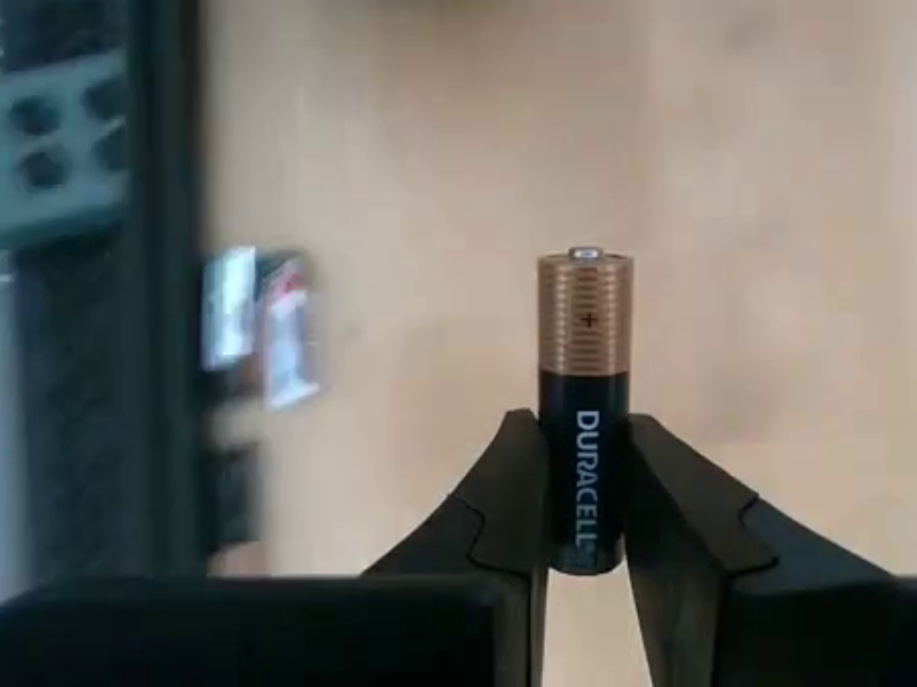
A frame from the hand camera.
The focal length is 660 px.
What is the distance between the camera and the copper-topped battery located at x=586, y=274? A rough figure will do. roughly 8 cm
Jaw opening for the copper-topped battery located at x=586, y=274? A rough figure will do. roughly 1 cm
